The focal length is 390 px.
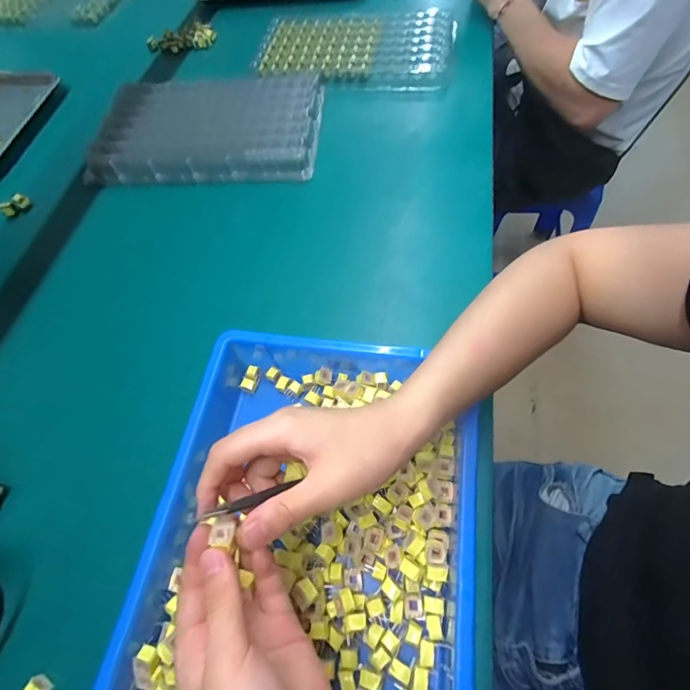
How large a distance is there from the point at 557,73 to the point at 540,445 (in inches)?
35.69

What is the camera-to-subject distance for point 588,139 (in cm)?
73.1

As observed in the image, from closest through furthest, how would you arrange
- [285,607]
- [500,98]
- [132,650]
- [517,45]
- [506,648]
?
1. [285,607]
2. [132,650]
3. [506,648]
4. [517,45]
5. [500,98]

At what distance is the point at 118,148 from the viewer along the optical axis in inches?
22.87

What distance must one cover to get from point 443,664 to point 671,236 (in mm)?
342

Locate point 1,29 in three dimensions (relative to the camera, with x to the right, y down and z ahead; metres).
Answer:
(-0.748, -0.685, 0.847)

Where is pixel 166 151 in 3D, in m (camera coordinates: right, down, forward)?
(-0.266, -0.288, 0.581)

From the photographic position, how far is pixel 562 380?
1092 millimetres

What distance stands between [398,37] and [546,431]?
1021 mm

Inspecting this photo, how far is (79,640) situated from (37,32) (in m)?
1.147

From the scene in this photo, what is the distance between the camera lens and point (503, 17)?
2.092 ft

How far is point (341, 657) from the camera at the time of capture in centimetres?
28.8

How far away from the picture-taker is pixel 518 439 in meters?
1.137

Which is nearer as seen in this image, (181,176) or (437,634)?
(437,634)

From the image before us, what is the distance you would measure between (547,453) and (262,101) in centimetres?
111.2

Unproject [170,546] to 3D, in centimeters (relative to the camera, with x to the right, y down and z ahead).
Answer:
(-14.9, 17.1, 33.2)

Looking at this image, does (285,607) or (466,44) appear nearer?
(285,607)

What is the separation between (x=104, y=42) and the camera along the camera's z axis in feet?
2.697

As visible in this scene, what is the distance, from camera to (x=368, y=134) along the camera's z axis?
612mm

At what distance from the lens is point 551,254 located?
325mm

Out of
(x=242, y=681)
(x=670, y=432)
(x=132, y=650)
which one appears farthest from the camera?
(x=670, y=432)

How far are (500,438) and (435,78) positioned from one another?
3.057 feet

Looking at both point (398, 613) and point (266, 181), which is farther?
point (266, 181)
